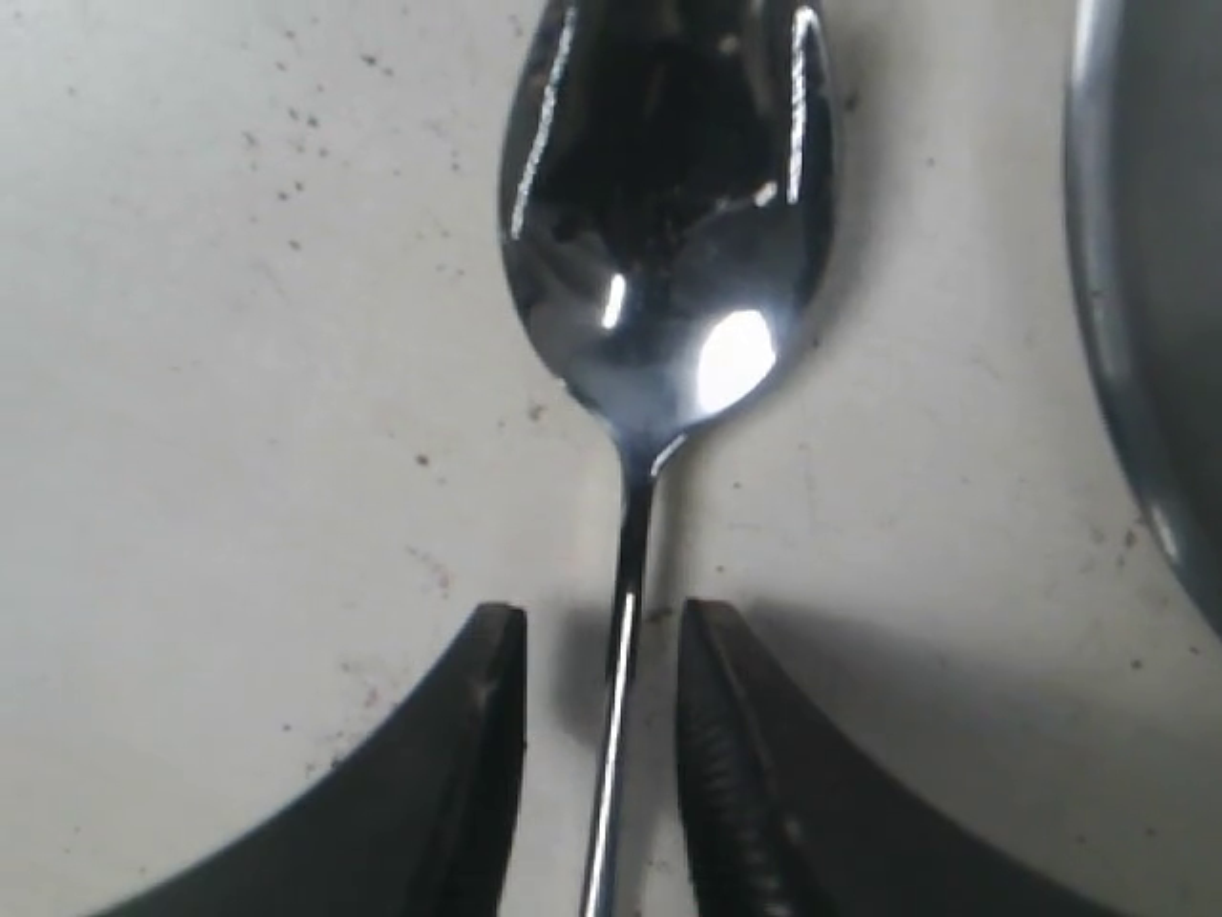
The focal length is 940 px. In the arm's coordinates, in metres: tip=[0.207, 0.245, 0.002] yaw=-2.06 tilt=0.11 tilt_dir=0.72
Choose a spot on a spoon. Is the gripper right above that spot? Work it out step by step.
Spoon: at (669, 163)
Where the gripper would land: (610, 632)
Error right in the image ≈ 0.005 m
Error up in the image ≈ 0.063 m
Image right, in the arm's axes = (cos(yaw), sin(yaw)) = (cos(-2.06), sin(-2.06)) = (-0.470, -0.883)
Image up, in the arm's axes = (-sin(yaw), cos(yaw)) = (0.883, -0.470)
Move = error right * image right + error up * image up = 0.005 * (-0.470, -0.883) + 0.063 * (0.883, -0.470) = (0.053, -0.034) m
Goal = tip + move = (0.207, 0.245) + (0.053, -0.034) = (0.260, 0.211) m
Length of the move = sqrt(0.053^2 + (-0.034)^2) = 0.063 m
Lined up (within 0.02 m)? 0.063 >= 0.02, so no
